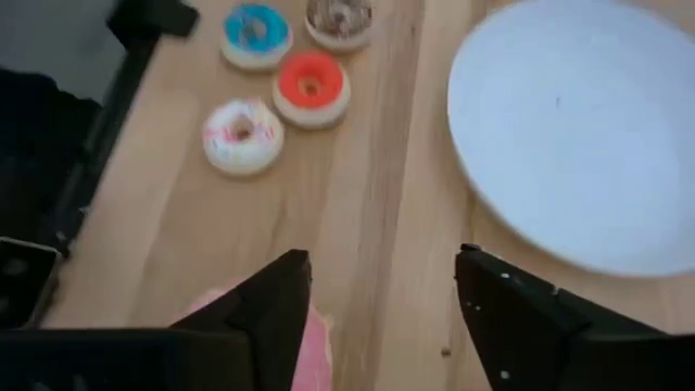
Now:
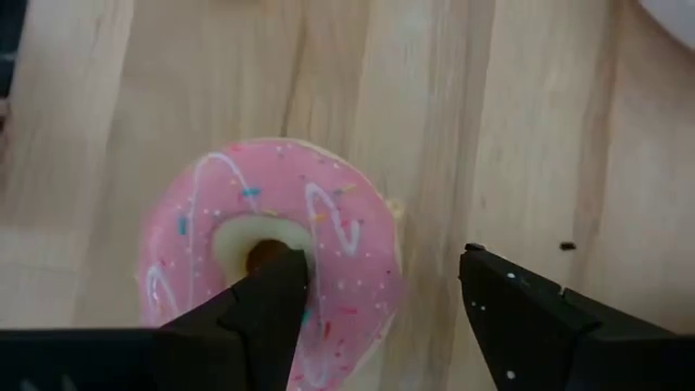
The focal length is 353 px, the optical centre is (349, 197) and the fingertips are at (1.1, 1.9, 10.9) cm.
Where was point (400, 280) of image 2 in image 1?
[331, 377]
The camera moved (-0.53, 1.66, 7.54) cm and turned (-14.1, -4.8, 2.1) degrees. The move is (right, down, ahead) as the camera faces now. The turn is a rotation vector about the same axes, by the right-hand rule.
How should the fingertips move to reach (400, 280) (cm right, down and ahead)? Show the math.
Same point in image 1: (331, 377)
Lens distortion: small
With the camera's turn undone = (331, 377) rotated by (14.1, 4.8, -2.1) degrees = (366, 278)
Parallax in x = 366 - 400 = -34 px
Pixels from centre = 366 - 349 = 17 px
Depth = (focal length * move right - pixels from centre * move ahead) / parallax = (353 * (-0.53) - 17 * 7.54) / (-34) = (-187.09 - 128.18) / (-34) = -315.27 / (-34) = 9.3 cm
Right of the camera = (x - centre x) * depth / focal length = (400 - 349) * 9.3 / 353 = 1.3 cm
Down from the camera = (y - centre y) * depth / focal length = (280 - 197) * 9.3 / 353 = 2.2 cm
From the fingertips = (right, down, depth) - fingertips = (1.3, 2.2, 9.3) - (1.1, 1.9, 10.9) = (0.2, 0.3, -1.6) cm
Between the fingers? yes
